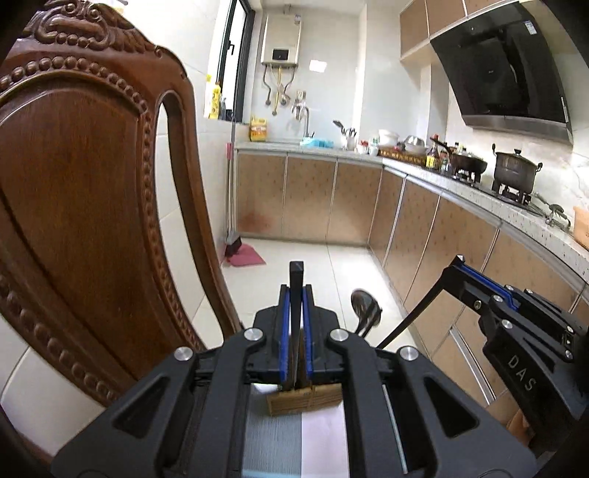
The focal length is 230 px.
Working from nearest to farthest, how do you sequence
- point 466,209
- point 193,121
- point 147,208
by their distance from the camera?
point 147,208 < point 193,121 < point 466,209

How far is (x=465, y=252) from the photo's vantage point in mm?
711

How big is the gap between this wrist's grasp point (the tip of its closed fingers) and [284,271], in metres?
1.41

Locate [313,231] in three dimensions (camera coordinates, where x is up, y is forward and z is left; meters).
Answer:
(0.021, 1.890, -0.160)

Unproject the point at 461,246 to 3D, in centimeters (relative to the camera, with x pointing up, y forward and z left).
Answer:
(-5.4, 73.9, -67.7)

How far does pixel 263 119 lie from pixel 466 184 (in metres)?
1.83

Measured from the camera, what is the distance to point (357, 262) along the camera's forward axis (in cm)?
171.4

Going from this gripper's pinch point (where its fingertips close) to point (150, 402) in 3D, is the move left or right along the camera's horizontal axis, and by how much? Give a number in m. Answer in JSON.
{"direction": "left", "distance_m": 0.046}

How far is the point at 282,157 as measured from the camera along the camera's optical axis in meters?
1.64

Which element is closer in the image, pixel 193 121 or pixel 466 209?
pixel 193 121

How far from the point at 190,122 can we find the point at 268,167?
4.756 ft

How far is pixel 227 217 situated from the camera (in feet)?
4.79

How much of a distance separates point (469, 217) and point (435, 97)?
1.35 metres

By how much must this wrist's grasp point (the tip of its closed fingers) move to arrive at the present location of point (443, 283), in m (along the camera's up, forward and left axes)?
(0.000, 0.001, -0.104)

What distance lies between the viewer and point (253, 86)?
1826mm

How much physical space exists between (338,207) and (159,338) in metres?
1.71

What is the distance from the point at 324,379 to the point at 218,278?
31.0 cm

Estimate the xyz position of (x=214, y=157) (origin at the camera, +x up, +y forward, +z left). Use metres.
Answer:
(0.414, 1.135, 0.440)

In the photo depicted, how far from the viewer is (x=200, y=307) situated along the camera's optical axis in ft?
3.69

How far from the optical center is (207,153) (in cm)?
105.2

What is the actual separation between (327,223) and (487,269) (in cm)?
135.9

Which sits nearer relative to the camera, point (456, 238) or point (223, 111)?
point (456, 238)

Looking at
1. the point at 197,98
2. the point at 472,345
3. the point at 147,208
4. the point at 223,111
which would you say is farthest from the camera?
the point at 223,111

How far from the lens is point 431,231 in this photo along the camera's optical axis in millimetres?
973

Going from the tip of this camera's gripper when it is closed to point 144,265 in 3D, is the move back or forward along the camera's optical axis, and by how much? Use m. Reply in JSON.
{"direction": "forward", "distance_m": 0.056}

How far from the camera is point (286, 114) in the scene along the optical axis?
1.95 m
